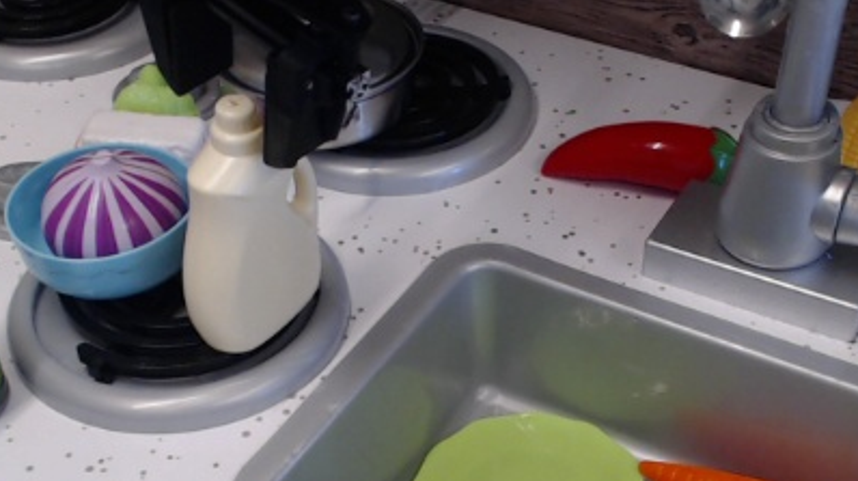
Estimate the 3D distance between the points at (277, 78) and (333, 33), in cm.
2.9
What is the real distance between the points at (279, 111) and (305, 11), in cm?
3.9
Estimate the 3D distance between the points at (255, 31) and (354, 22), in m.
0.04
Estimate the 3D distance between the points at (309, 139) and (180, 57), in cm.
5.8
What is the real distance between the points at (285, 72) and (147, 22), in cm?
7.2
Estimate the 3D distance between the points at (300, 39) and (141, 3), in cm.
7.0
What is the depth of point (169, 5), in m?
0.43
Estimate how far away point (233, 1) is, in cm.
41.2
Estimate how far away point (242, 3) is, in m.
0.41
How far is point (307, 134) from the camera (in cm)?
43.7
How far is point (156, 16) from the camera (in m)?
0.43
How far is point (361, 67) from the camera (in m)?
0.40
